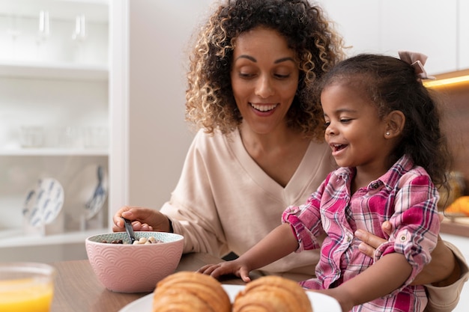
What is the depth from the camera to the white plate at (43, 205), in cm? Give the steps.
Opposite edges: (42, 178), (42, 225)
Physical size across the view ≈ 28.0 cm
Apparent size = 225 - 178 = 47 px
Focal length ≈ 530 px
Depth = focal length × physical size / apparent size = 530 × 28.0 / 47 = 315.7 cm
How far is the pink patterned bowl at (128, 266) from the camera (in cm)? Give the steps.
Opposite edges: (86, 252), (183, 249)
Physical size across the view ≈ 17.4 cm
Apparent size = √((183 - 86)² + (252 - 249)²) = 97 px
Depth = focal length × physical size / apparent size = 530 × 17.4 / 97 = 95.1 cm
